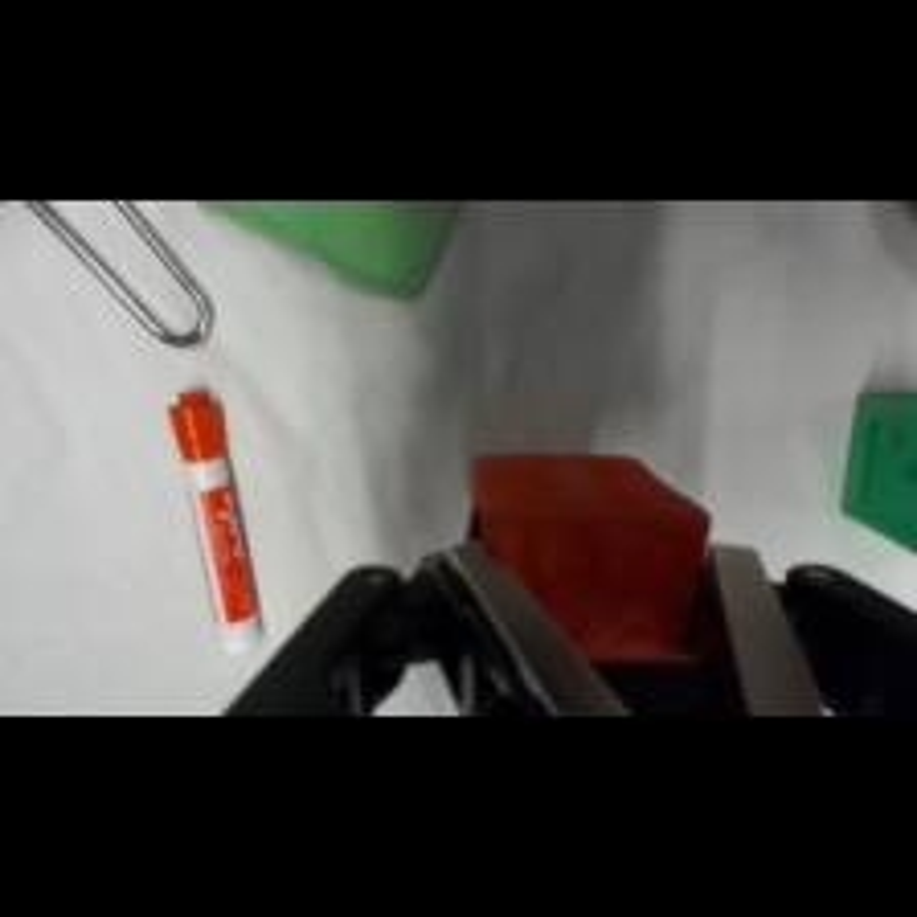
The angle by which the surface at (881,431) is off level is 81°.
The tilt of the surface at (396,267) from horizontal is 33°.
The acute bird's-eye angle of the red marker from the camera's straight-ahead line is 8°.
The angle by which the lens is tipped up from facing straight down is 16°.
